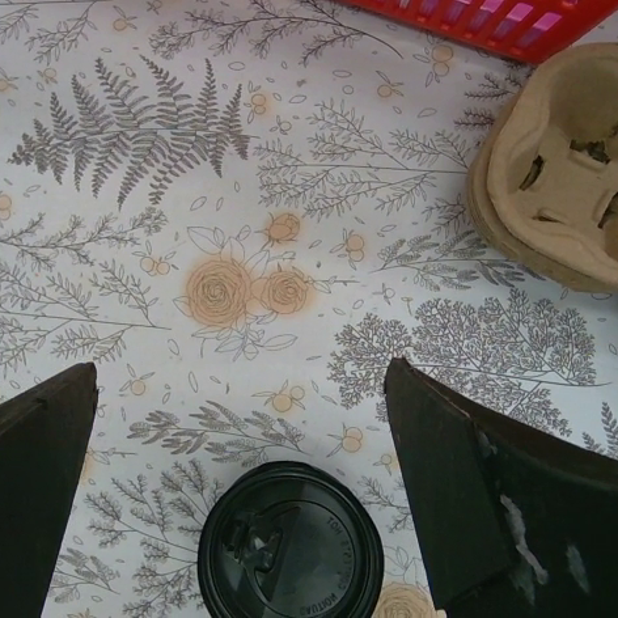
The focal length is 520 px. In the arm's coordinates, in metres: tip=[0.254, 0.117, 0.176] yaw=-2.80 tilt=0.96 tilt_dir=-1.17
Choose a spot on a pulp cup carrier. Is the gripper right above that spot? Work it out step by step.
Pulp cup carrier: at (579, 173)
Where the gripper would land: (267, 364)
Gap right in the picture ≈ 0.172 m
Gap up in the picture ≈ 0.104 m
Picture right, in the arm's axes = (cos(yaw), sin(yaw)) = (cos(-2.80), sin(-2.80)) = (-0.942, -0.335)
Picture up, in the arm's axes = (-sin(yaw), cos(yaw)) = (0.335, -0.942)
Move = gap right × picture right + gap up × picture up = 0.172 × (-0.942, -0.335) + 0.104 × (0.335, -0.942) = (-0.127, -0.156) m
New position = tip + move = (0.254, 0.117) + (-0.127, -0.156) = (0.127, -0.039) m
Distance to move = √((-0.127)² + (-0.156)²) = 0.201 m
Lined up (within 0.02 m)? 0.201 ≥ 0.02, so no
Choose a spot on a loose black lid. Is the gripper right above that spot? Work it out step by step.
Loose black lid: at (291, 542)
Where the gripper would land: (267, 364)
Gap right in the picture ≈ 0.013 m
Gap up in the picture ≈ -0.095 m
Picture right, in the arm's axes = (cos(yaw), sin(yaw)) = (cos(-2.80), sin(-2.80)) = (-0.942, -0.335)
Picture up, in the arm's axes = (-sin(yaw), cos(yaw)) = (0.335, -0.942)
Move = gap right × picture right + gap up × picture up = 0.013 × (-0.942, -0.335) + (-0.095) × (0.335, -0.942) = (-0.044, 0.085) m
New position = tip + move = (0.254, 0.117) + (-0.044, 0.085) = (0.210, 0.202) m
Distance to move = √((-0.044)² + 0.085²) = 0.096 m
Lined up (within 0.02 m)? 0.096 ≥ 0.02, so no
